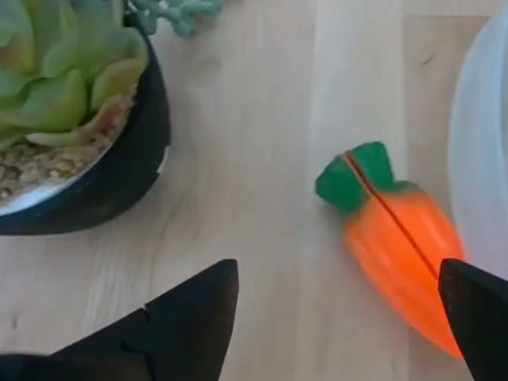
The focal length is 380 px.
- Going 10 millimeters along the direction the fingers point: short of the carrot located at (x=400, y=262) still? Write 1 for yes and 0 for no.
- 1
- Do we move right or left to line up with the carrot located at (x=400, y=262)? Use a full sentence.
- For alignment with the carrot located at (x=400, y=262), the direction of travel is right.
